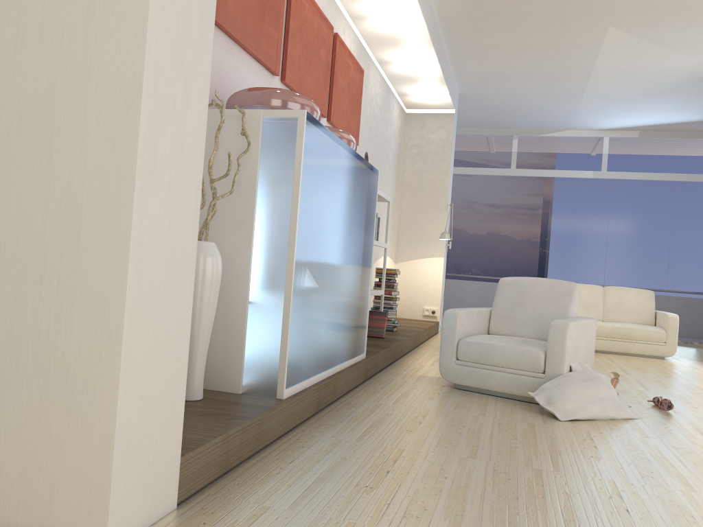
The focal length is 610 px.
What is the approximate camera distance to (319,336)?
11.1 ft

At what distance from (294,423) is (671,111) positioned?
8.67 m

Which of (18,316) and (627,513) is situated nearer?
(18,316)

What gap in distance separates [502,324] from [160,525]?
3481 mm

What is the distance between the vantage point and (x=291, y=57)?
4403 millimetres

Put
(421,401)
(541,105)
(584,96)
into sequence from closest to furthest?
1. (421,401)
2. (584,96)
3. (541,105)

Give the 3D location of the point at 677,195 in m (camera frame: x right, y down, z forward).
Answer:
(5.55, -1.15, 10.37)

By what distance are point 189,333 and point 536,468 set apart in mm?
1658

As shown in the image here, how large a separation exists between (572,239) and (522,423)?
26.1 feet

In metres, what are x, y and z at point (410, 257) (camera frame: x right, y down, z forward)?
(0.87, -0.09, 8.89)

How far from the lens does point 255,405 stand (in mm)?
2758

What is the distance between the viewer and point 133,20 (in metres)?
1.64

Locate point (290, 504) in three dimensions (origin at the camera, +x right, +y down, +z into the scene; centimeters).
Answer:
(-21, 82, 206)

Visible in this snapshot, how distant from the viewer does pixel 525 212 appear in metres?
17.5

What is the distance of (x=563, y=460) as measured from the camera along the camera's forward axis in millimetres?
2831

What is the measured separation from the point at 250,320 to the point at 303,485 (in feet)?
3.14

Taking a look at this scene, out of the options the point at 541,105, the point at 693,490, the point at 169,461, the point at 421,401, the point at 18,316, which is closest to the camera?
the point at 18,316

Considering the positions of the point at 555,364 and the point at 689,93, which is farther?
the point at 689,93

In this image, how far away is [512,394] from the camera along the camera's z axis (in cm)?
420

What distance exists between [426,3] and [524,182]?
12.3 meters

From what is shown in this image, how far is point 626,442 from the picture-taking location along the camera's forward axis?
128 inches

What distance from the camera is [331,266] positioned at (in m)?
3.52

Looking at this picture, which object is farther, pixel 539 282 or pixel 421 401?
pixel 539 282
